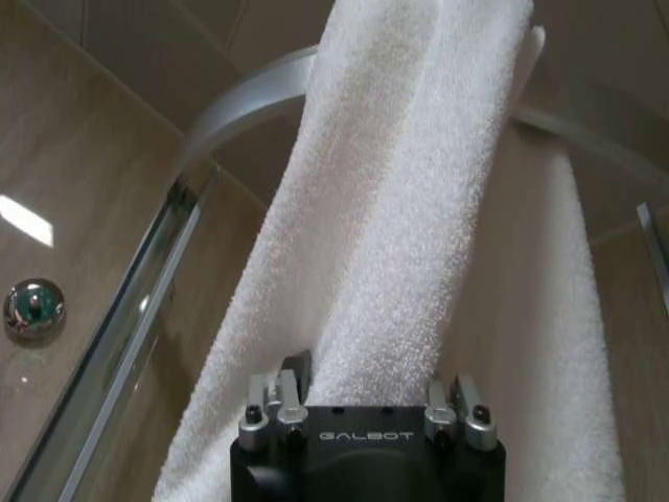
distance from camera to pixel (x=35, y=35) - 868 mm
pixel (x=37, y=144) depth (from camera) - 803 mm
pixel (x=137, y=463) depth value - 706 mm
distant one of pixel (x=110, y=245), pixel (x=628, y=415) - pixel (x=110, y=245)
